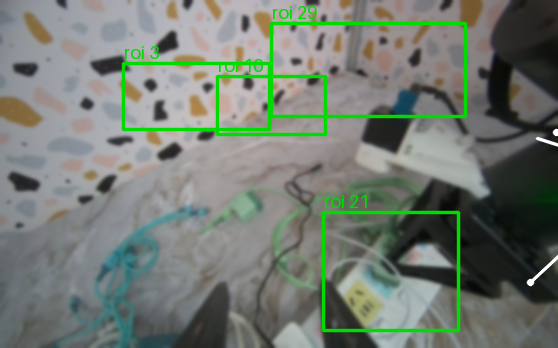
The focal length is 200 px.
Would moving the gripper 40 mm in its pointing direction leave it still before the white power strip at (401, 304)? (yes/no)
yes

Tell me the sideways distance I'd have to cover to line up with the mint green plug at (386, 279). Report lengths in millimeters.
123 mm right

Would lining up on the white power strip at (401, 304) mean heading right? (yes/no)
yes

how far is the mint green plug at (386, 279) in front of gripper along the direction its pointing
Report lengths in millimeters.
approximately 84 mm

